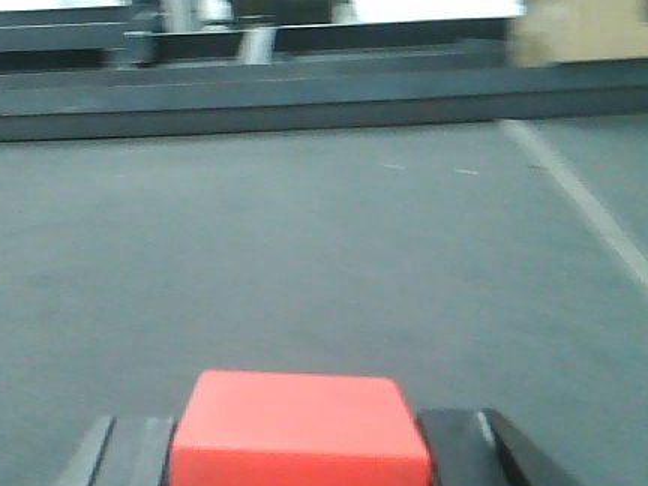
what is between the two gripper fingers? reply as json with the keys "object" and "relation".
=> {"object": "red block", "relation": "between the gripper fingers"}
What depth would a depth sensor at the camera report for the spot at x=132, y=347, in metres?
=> 0.614 metres.
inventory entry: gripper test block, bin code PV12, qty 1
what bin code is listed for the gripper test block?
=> the bin code listed is PV12.
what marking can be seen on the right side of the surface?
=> there's a pale straight line running diagonally across it.
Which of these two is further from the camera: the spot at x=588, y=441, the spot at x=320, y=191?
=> The spot at x=320, y=191.
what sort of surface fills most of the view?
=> a flat, dark grey mat-like surface
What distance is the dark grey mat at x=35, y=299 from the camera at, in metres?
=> 0.691 metres.
